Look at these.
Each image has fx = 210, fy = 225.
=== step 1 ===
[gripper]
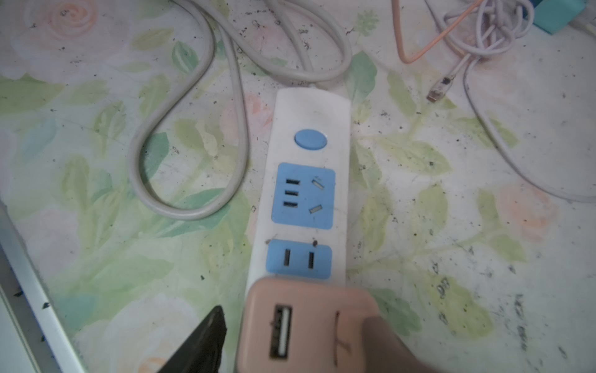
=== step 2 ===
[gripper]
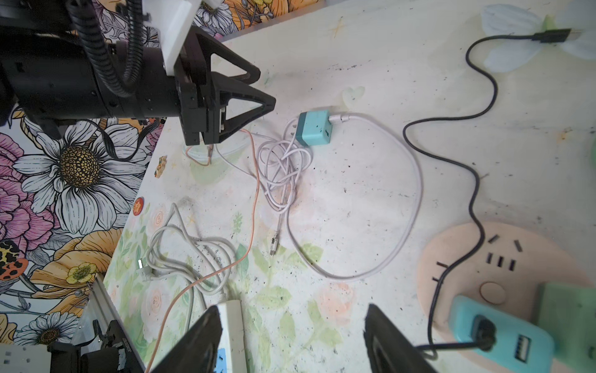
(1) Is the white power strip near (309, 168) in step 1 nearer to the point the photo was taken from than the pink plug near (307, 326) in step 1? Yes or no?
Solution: no
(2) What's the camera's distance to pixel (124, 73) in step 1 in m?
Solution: 0.166 meters.
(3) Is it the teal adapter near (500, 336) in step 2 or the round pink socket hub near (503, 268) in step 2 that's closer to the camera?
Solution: The teal adapter is nearer.
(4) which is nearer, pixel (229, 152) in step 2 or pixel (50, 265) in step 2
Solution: Pixel (229, 152) in step 2 is closer to the camera.
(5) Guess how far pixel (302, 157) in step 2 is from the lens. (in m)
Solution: Estimated at 0.318 meters.
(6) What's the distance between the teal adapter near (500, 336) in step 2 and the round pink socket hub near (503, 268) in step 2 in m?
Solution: ~0.060 meters
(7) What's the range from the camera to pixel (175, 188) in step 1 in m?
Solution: Estimated at 0.144 meters.
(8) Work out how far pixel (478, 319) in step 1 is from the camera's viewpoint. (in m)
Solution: 0.135 meters.
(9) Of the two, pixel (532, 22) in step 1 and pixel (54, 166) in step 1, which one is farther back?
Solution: Pixel (532, 22) in step 1.
